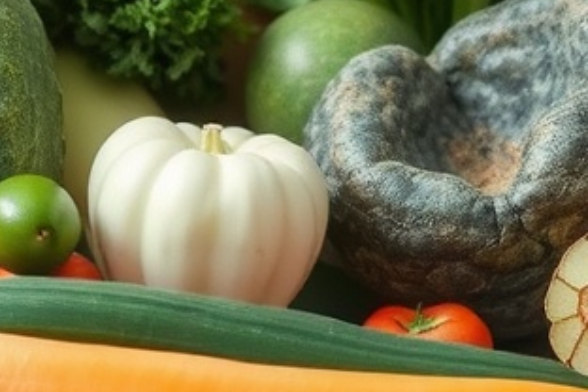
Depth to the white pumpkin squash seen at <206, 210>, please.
101.8 cm.

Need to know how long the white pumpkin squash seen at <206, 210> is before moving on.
9.3 cm.

